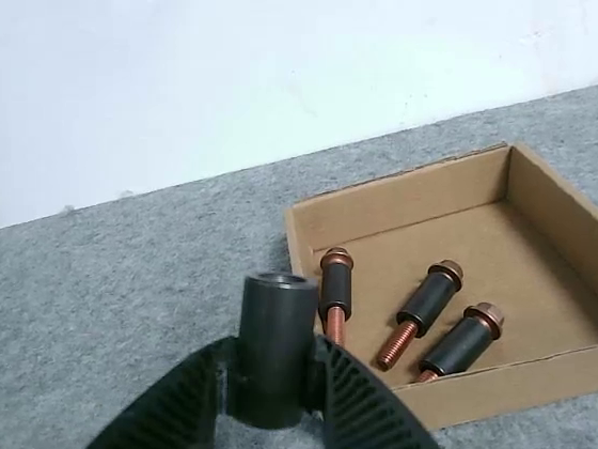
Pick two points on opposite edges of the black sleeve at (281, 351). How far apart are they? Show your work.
Physical size ≈ 1.9 cm
Opposite edges: (237, 345), (310, 355)
Size in pixels = sqrt((310 - 237)^2 + (355 - 345)^2) = 74 px
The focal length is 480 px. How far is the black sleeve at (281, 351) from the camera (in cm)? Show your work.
Depth = focal length * physical size / size in pixels = 480 * 1.9 / 74 = 12.3 cm
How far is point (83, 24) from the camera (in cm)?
37.9
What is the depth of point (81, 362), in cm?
30.2
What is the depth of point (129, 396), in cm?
27.2
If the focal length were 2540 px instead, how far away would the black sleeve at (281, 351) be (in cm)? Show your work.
Depth = focal length * physical size / size in pixels = 2540 * 1.9 / 74 = 65.2 cm
